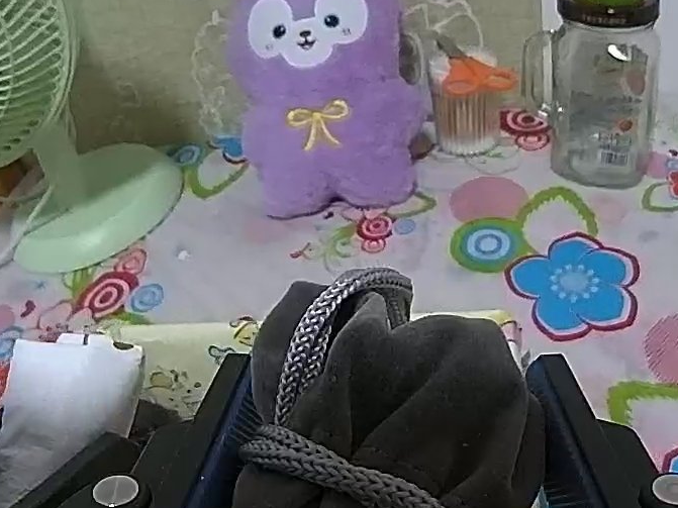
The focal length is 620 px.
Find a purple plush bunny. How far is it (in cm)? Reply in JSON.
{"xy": [333, 119], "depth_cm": 43.5}
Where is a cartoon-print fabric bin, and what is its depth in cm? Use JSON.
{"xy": [182, 351], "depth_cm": 25.0}
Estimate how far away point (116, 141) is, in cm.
60.1
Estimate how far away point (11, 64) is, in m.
0.33
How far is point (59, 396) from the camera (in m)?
0.13
